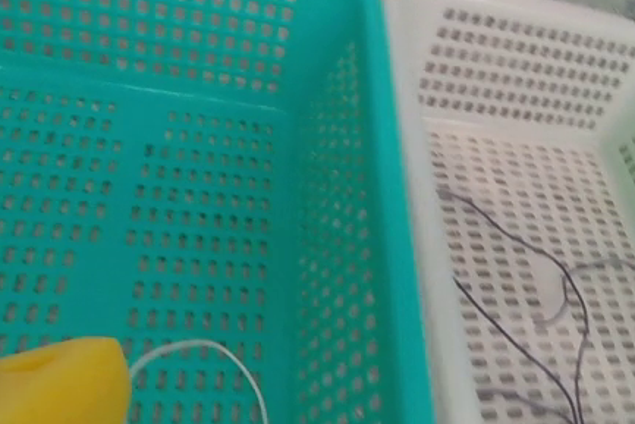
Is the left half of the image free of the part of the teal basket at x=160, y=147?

no

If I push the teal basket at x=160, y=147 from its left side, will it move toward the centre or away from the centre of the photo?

toward the centre

